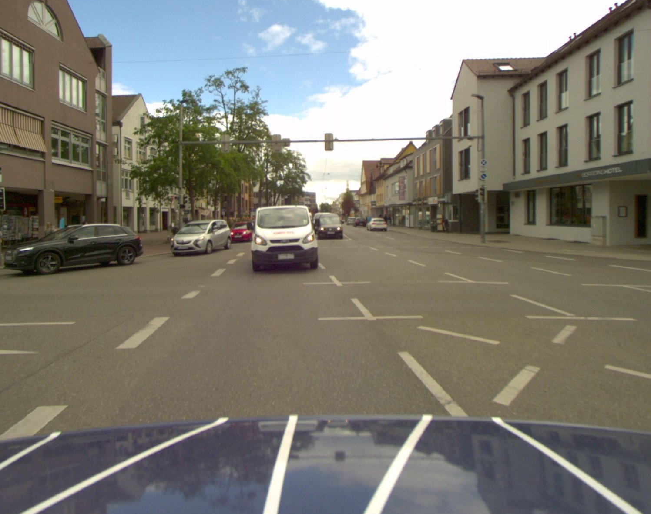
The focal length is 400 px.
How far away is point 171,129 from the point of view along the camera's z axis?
25199 mm

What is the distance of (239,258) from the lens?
1688cm

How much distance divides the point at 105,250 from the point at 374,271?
9531 millimetres

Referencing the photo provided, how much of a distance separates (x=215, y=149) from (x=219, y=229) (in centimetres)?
941

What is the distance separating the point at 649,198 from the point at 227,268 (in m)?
20.1

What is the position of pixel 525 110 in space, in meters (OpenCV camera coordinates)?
(13.54, -10.15, 27.57)

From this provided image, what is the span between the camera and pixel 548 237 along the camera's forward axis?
2564 cm

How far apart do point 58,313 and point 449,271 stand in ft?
33.9

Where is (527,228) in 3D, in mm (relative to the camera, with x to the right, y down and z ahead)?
(13540, -2069, 28145)

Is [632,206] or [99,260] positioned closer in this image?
[99,260]

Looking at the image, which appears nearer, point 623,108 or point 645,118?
point 645,118

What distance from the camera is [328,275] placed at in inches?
472

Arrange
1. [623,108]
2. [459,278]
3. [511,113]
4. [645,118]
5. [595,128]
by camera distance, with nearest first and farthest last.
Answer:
[459,278] < [645,118] < [623,108] < [595,128] < [511,113]

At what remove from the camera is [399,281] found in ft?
34.8

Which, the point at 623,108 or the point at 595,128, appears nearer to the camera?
the point at 623,108

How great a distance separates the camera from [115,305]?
795 cm

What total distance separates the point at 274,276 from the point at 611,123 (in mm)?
18513

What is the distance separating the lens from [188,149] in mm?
24616

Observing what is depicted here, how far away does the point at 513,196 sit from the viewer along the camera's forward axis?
29.8 m

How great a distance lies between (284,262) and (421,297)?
4.05m

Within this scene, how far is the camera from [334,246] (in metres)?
23.4

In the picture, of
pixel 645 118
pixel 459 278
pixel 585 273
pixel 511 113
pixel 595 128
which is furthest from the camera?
pixel 511 113

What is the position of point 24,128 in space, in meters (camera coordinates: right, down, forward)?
(-15.36, -6.49, 18.38)
